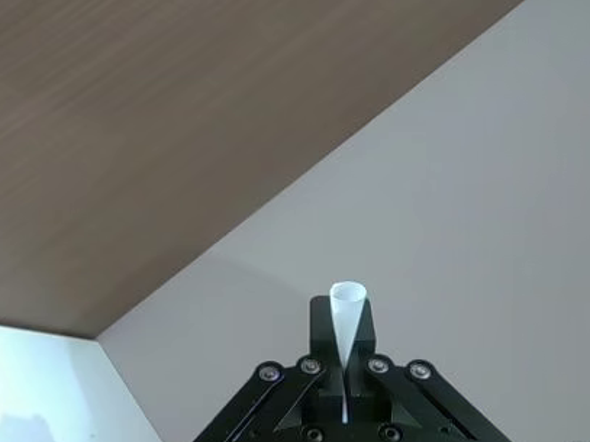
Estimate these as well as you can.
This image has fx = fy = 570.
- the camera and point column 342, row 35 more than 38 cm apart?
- yes
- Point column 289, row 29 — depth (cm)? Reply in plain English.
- Looking through the camera, point column 289, row 29 is about 48.0 cm away.
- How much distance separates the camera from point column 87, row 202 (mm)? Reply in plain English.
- Point column 87, row 202 lies at roughly 506 mm from the camera.
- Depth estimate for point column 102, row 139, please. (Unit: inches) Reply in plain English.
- The estimated depth of point column 102, row 139 from the camera is 17.6 in.
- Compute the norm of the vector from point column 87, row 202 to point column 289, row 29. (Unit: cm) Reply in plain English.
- The estimated distance from point column 289, row 29 to point column 87, row 202 is 23.1 cm.
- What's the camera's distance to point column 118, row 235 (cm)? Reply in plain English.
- Looking through the camera, point column 118, row 235 is about 59.0 cm away.
